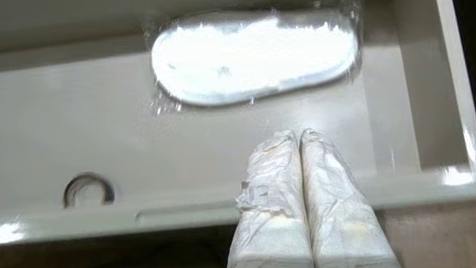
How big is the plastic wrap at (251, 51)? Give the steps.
Actual size ≈ 27.9 cm
Endpoints: (152, 68), (360, 34)
Apparent size = √((360 - 152)² + (68 - 34)²) = 211 px
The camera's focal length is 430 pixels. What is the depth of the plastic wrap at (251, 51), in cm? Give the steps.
Depth = focal length · actual size / apparent size = 430 · 27.9 / 211 = 56.9 cm
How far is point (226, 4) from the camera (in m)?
0.56
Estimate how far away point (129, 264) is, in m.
0.94
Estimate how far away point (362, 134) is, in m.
0.56
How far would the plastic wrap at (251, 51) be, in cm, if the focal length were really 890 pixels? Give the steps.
Depth = focal length · actual size / apparent size = 890 · 27.9 / 211 = 117.7 cm
